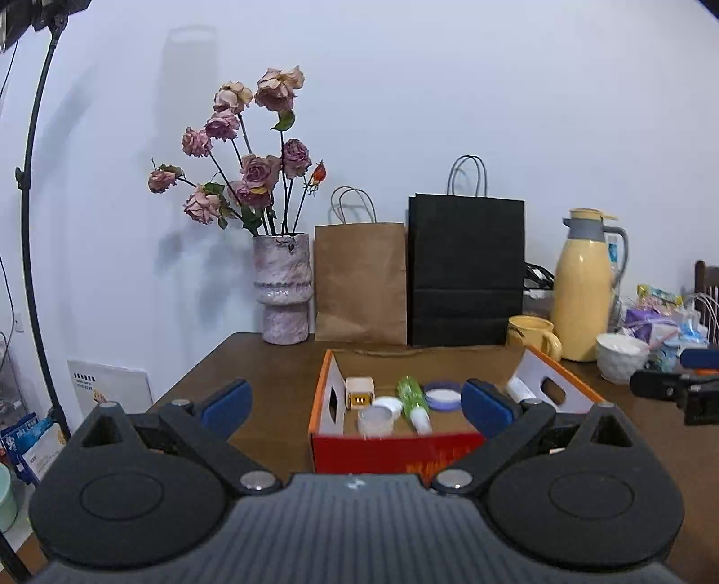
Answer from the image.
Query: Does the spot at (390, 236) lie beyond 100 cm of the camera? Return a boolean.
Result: False
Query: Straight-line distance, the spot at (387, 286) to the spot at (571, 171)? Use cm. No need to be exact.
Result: 61 cm.
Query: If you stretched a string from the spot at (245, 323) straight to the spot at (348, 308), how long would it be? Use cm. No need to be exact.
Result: 29 cm.
